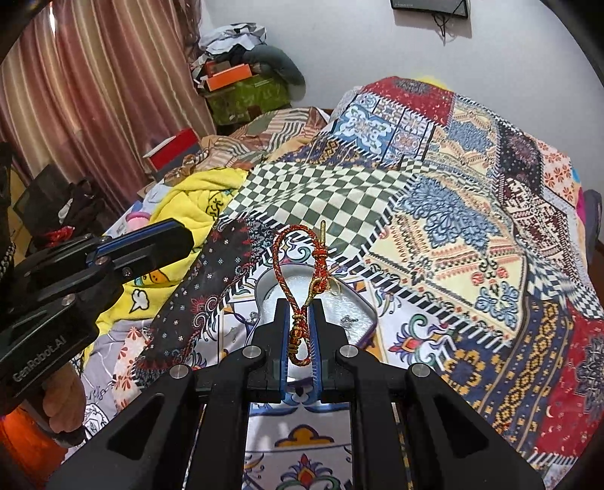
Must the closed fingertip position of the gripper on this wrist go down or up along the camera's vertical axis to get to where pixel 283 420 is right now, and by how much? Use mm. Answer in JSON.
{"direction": "down", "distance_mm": 94}

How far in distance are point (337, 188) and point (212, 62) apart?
1572 mm

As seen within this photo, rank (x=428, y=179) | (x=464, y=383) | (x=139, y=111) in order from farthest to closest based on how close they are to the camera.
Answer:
(x=139, y=111)
(x=428, y=179)
(x=464, y=383)

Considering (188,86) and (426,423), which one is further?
(188,86)

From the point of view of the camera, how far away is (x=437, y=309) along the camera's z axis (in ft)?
0.550

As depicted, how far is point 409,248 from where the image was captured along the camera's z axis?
0.201 metres

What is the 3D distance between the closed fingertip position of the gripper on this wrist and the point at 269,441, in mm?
109

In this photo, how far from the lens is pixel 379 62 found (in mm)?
956

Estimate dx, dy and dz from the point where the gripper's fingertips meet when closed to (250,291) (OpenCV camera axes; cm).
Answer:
(-4.5, 0.6, 9.9)

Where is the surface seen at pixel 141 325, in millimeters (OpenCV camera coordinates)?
(-292, 147, 359)

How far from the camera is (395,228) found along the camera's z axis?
0.221 metres

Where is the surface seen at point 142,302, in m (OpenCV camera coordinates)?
(-0.291, 0.102, 0.373)

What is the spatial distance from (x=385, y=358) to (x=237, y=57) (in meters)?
1.625

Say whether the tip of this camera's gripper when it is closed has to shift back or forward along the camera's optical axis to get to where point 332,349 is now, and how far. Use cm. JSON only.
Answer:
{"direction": "back", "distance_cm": 4.8}

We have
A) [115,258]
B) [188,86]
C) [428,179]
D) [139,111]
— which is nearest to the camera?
[115,258]

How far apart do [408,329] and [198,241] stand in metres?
0.371

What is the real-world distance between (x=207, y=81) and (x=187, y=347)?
59.44 inches

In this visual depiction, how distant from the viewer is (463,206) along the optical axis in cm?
22.4

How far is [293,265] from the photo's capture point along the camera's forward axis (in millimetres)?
213

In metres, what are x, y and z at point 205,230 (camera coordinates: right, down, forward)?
(-0.168, -0.036, 0.418)

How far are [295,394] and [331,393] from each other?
0.115 metres

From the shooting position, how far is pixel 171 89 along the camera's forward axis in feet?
4.028

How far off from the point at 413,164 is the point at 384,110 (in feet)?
0.648

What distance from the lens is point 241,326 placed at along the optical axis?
204 millimetres

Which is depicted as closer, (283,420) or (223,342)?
(283,420)

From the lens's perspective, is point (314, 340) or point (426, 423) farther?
point (314, 340)

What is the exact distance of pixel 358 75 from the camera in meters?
1.103
